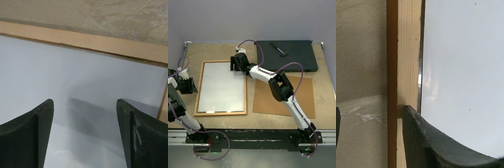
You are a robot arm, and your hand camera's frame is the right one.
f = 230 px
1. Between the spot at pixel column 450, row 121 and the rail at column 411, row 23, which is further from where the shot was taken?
the spot at pixel column 450, row 121
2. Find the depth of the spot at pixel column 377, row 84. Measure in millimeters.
around 157 millimetres
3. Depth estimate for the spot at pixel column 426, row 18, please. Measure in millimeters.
around 155 millimetres
